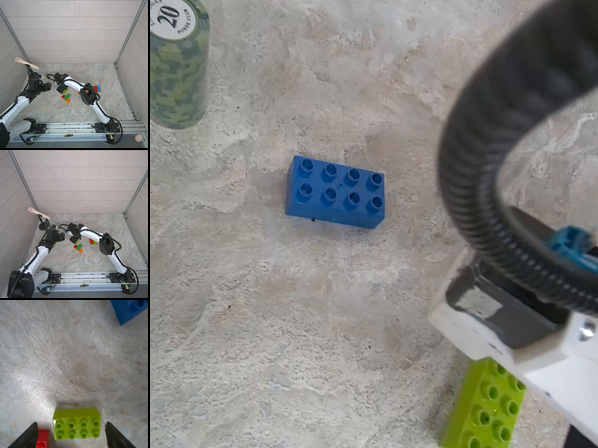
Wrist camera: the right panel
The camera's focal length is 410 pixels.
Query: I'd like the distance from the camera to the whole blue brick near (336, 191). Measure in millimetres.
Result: ~253 millimetres
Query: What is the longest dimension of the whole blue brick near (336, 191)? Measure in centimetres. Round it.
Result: ~6 centimetres
